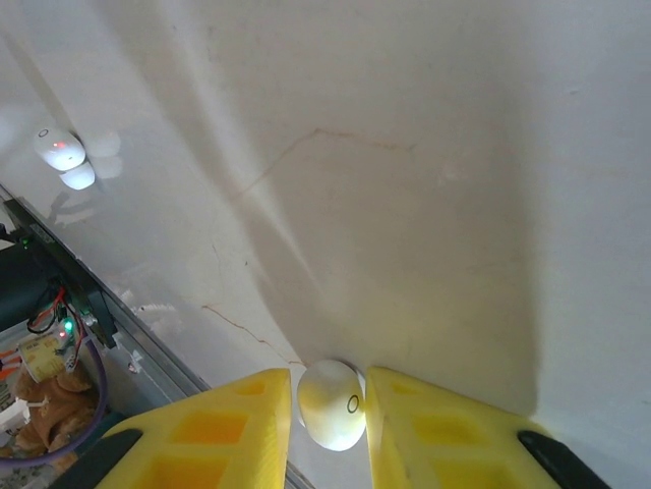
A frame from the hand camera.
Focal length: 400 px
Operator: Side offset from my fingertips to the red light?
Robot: Left 4.2 inches.
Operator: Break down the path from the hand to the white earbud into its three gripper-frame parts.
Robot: Right 0.0 inches, then down 0.1 inches, then back 0.2 inches.
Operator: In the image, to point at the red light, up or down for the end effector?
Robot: Up.
